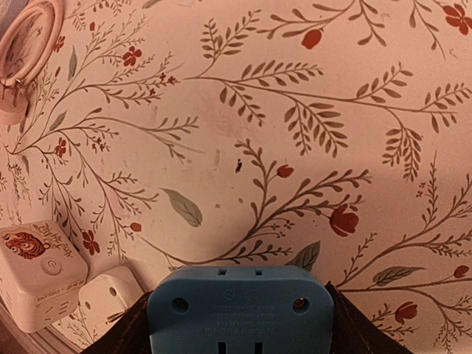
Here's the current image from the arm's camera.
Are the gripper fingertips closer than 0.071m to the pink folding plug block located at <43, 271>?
nope
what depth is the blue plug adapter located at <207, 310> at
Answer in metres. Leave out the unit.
0.075
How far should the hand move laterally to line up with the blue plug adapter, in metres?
left 0.011
